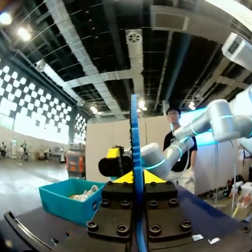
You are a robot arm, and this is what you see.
Checking: how far is the insole at 134,131 from my camera right now? The distance between the lens and the insole at 134,131 is 0.10 m.
What distance separates the surface at 140,72 from the camera? The surface at 140,72 is at a depth of 5.42 m.
Estimate how far from the lens the surface at 199,137 is. In this image, the depth of the surface at 199,137 is roughly 1.54 m.
How far off is the surface at 90,117 from whoever took this picture? The camera's distance to the surface at 90,117 comes out to 8.94 m.
I want to know how far the surface at 150,135 is from the camera. The surface at 150,135 appears at a camera distance of 2.26 m.
